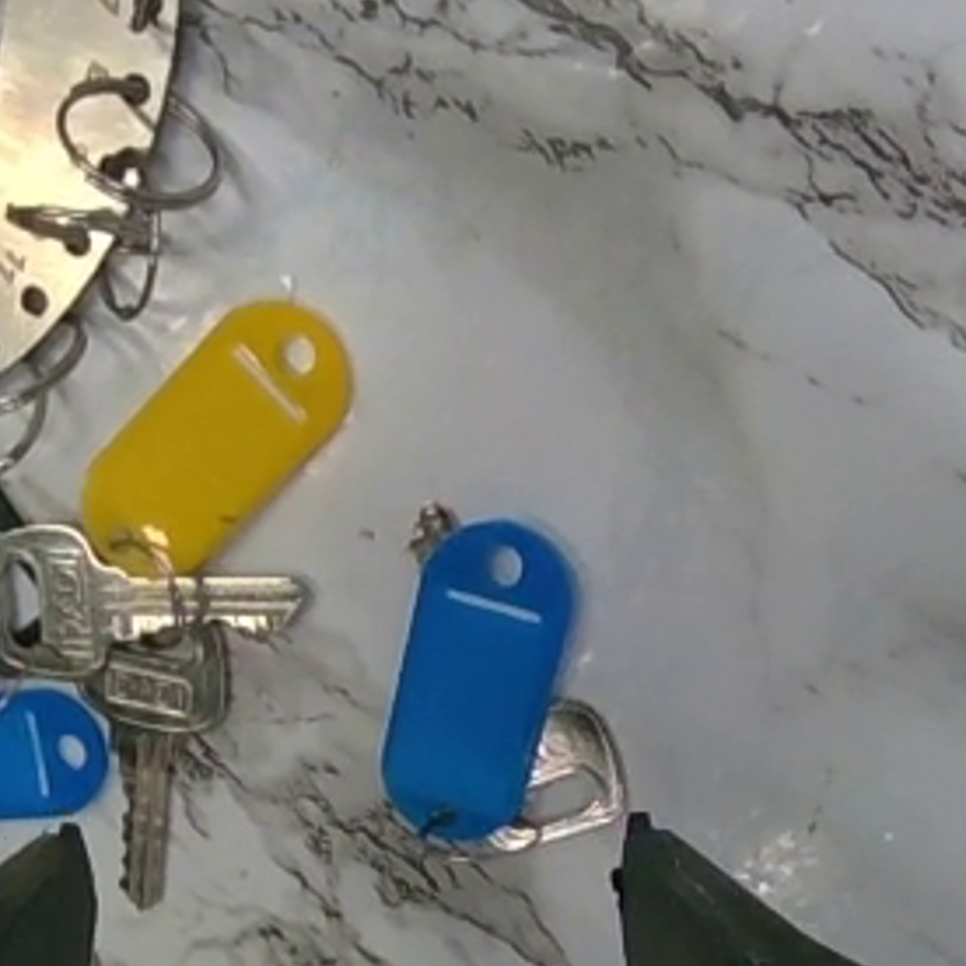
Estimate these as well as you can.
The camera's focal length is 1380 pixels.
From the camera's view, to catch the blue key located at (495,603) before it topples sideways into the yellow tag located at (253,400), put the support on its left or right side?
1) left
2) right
1) left
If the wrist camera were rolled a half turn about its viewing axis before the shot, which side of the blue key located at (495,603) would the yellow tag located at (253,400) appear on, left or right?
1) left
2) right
2) right
